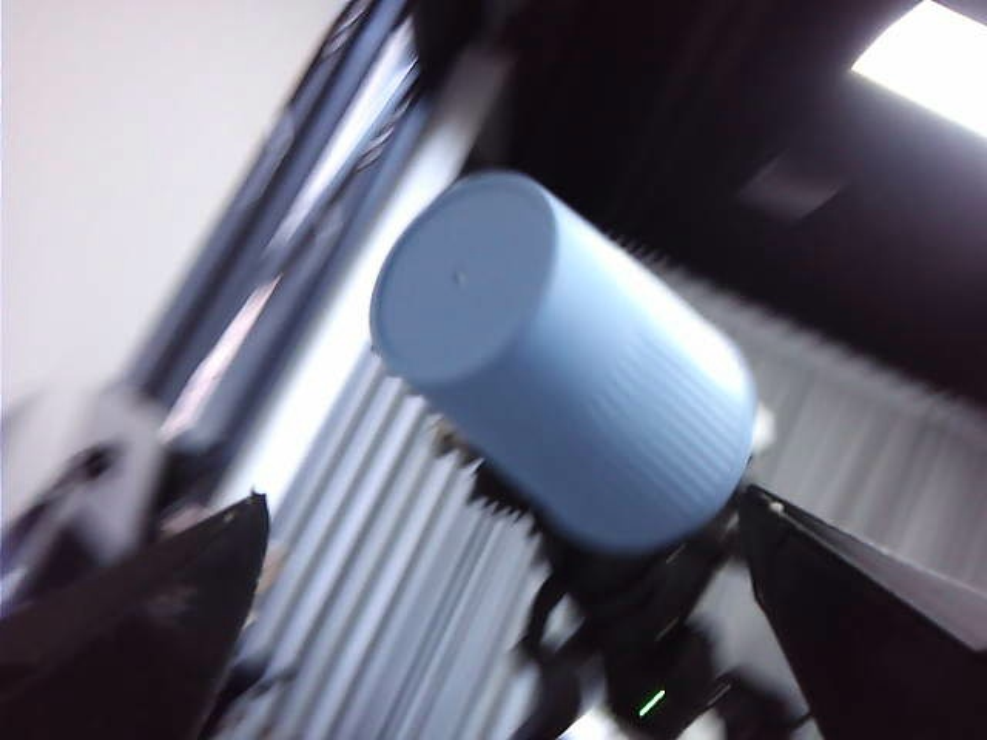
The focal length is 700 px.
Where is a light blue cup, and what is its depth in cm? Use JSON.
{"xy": [597, 392], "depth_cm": 17.6}
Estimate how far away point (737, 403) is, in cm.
20.6
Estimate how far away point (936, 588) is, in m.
0.092
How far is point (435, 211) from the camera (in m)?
0.196
